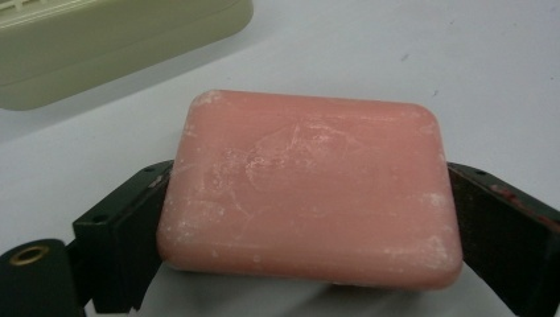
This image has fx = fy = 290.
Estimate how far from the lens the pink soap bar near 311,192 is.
It's about 0.069 m away.

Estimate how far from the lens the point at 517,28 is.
It's about 0.141 m away.

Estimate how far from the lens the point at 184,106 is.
It's about 0.120 m away.

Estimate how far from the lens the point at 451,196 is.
It's about 0.072 m away.

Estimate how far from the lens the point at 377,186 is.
It's about 0.070 m away.

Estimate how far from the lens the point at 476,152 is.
It's about 0.112 m away.

